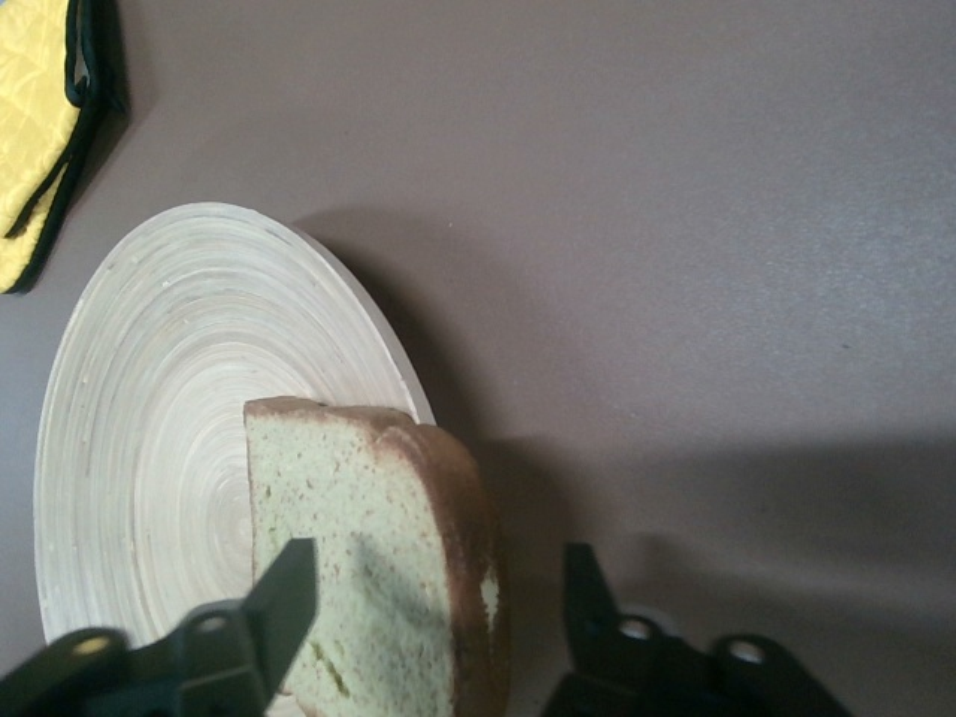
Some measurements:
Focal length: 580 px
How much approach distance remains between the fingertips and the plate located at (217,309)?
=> 119 millimeters
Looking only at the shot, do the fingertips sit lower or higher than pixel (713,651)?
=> higher
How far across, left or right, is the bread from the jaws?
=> left 10 millimeters
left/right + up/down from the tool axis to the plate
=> left 113 millimeters, up 71 millimeters
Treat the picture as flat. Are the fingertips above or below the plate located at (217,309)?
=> below
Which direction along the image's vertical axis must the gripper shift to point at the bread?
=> down
